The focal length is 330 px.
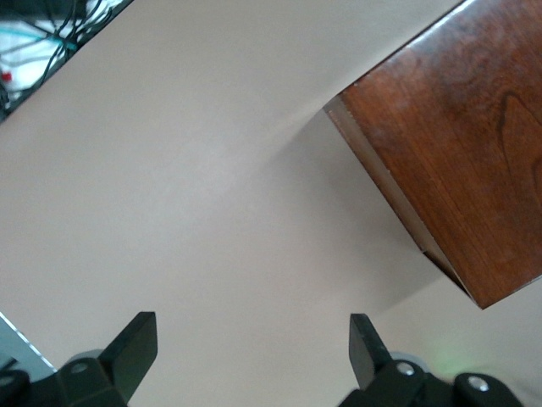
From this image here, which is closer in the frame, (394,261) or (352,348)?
(352,348)

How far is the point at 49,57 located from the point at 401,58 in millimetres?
617

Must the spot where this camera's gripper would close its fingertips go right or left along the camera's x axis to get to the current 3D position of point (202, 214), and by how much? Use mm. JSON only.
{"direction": "left", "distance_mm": 131}

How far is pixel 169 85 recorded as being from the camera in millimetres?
603

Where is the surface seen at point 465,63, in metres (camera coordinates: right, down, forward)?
(0.220, -0.165, 0.373)

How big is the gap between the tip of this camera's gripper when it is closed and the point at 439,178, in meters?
0.337

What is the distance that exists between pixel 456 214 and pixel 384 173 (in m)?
0.102

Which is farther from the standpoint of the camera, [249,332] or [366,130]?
[249,332]

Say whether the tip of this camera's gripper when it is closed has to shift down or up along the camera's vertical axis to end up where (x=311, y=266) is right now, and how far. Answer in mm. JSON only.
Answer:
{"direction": "down", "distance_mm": 58}

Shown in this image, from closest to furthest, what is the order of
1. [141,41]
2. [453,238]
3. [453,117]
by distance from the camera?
[453,117] < [453,238] < [141,41]

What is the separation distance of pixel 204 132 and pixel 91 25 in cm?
27.5

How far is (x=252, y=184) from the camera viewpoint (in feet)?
2.085

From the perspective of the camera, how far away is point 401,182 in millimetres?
409

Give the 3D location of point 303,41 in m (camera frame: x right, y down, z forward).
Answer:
(0.052, -0.289, 0.573)

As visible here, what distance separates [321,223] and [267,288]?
178mm

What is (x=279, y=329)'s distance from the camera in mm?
702

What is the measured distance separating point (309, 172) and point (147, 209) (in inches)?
13.06

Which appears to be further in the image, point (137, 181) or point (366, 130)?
point (137, 181)

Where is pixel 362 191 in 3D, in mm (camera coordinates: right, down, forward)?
(168, -30, 624)

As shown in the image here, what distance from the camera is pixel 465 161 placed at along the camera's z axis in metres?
0.398

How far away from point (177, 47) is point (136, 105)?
0.130 metres

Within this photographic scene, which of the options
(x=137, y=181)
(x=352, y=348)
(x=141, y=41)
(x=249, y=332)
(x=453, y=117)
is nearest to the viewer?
(x=352, y=348)

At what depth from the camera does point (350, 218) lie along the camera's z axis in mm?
638

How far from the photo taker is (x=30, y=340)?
29.47 inches

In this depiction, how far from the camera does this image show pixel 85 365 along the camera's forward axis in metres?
0.104

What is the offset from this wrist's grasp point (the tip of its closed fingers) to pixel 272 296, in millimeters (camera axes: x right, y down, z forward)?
(7, 124, 521)

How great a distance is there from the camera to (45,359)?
2.485 feet
